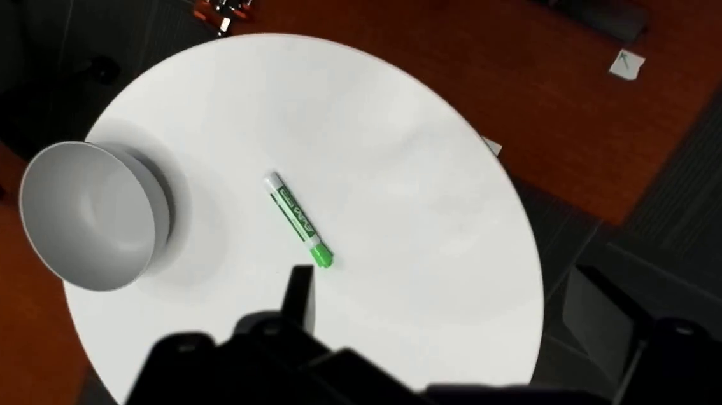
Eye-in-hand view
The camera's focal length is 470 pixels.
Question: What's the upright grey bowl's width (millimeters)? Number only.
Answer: 183

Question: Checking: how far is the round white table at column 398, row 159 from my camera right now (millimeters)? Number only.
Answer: 481

